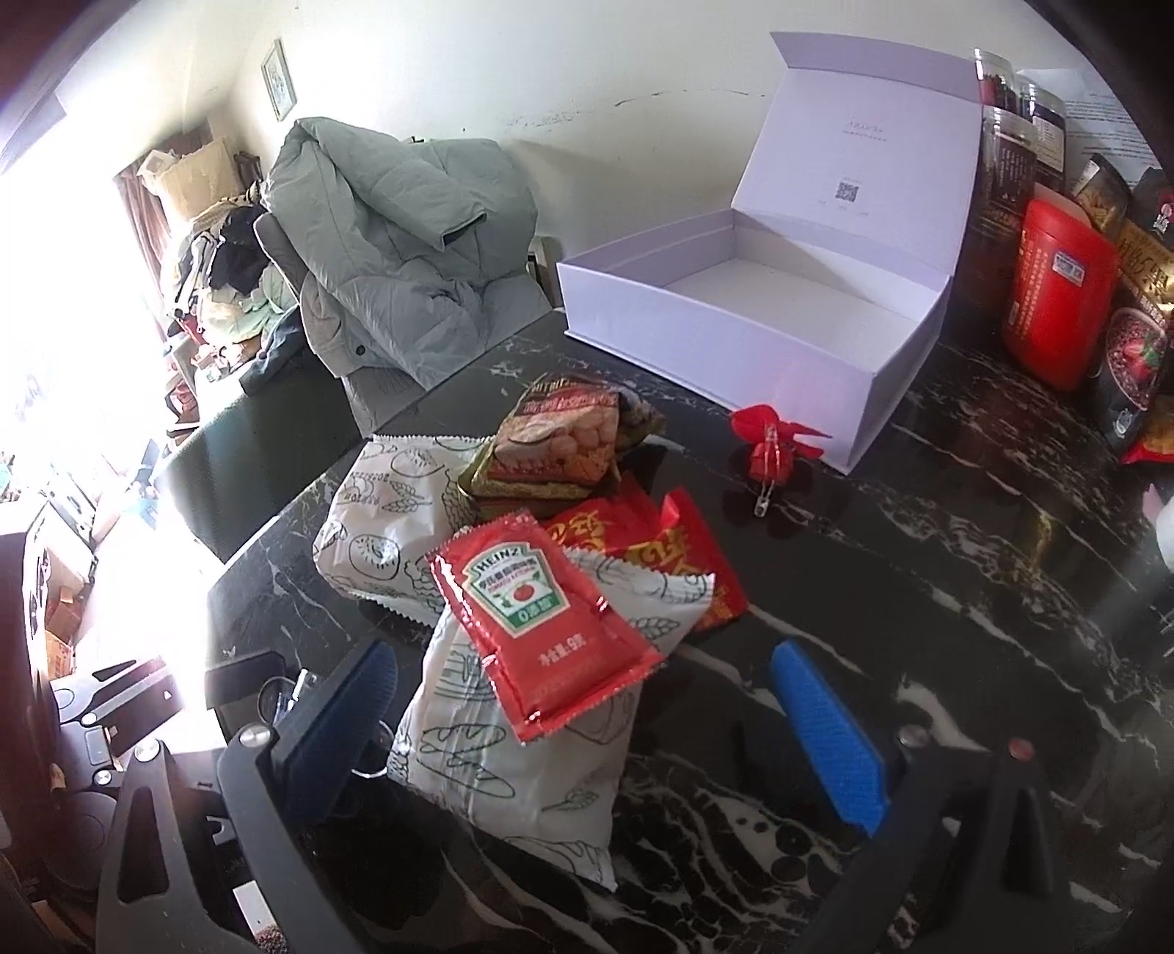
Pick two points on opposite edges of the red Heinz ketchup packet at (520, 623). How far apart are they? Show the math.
Physical size: about 3.6 cm
Opposite edges: (477, 650), (592, 581)
Size in pixels = sqrt((592 - 477)^2 + (650 - 581)^2) = 134 px
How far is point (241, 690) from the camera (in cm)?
14.7
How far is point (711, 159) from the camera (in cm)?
50.3
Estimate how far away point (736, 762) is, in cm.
12.9
